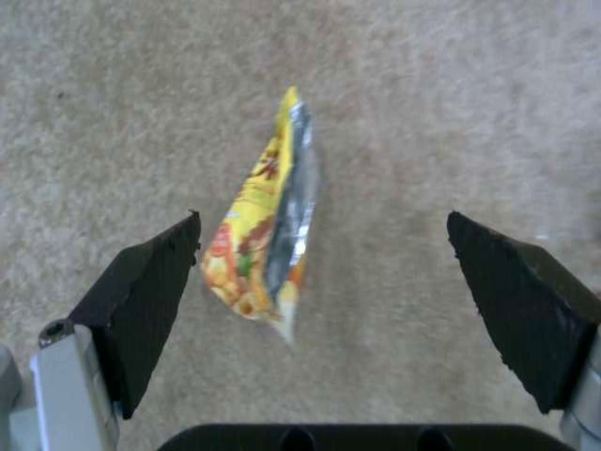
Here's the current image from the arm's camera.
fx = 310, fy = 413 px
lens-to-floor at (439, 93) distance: 18.3 centimetres.
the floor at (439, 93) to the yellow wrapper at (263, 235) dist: 12.5 centimetres.
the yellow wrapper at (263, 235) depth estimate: 15.0 centimetres.
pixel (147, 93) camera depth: 18.2 centimetres.
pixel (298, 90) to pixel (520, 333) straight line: 14.3 centimetres.
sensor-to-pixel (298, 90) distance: 18.2 centimetres.
